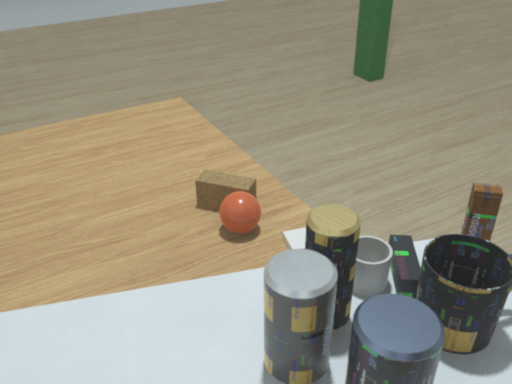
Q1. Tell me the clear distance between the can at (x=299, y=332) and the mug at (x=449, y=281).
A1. Roughly 10.3 centimeters.

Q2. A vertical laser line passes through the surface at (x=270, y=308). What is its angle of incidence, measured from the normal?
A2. Roughly 90°.

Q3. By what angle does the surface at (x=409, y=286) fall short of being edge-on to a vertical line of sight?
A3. Roughly 0°.

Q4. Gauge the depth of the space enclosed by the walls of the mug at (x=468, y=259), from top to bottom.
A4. Roughly 8.7 centimeters.

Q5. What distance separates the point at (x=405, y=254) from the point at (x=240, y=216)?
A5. Roughly 21.2 centimeters.

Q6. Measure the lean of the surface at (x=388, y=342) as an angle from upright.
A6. Roughly 90°.

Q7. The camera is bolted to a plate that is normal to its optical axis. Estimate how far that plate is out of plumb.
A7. Roughly 32°.

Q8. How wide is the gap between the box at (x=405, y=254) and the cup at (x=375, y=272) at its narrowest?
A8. Roughly 0.8 centimeters.

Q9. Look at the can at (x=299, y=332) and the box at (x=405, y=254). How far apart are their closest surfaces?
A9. Roughly 11.9 centimeters.

